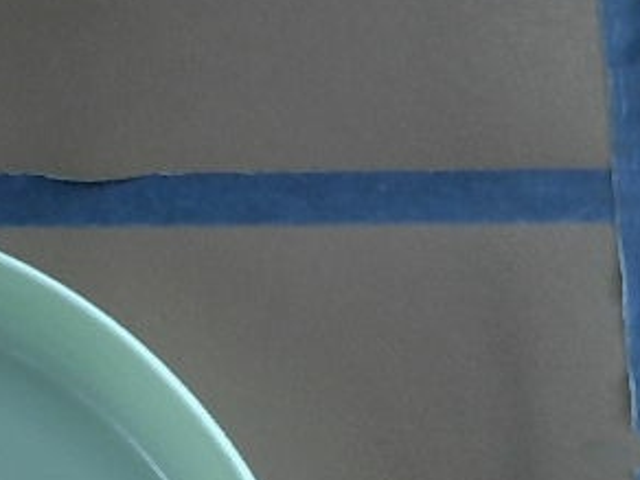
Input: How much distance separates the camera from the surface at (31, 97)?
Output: 7.2 inches.
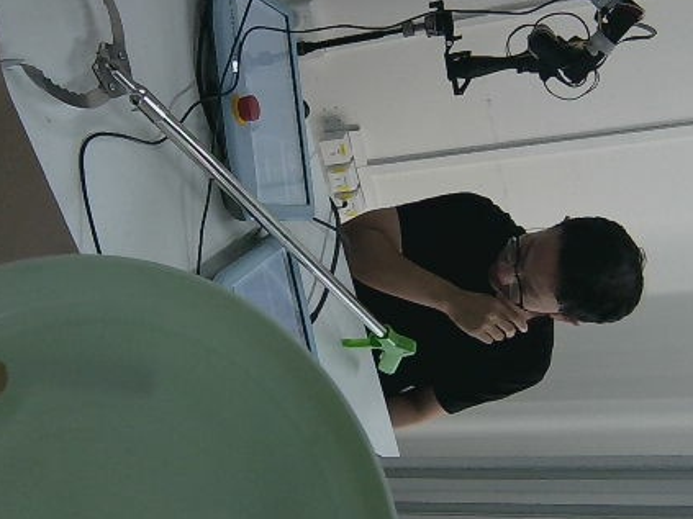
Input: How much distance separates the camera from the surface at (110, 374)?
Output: 8.5 inches.
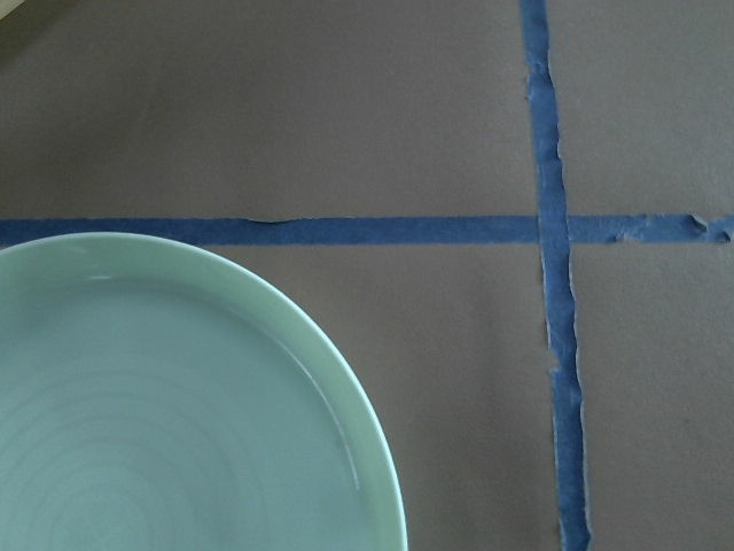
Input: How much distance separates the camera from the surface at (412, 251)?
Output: 7.1 inches.
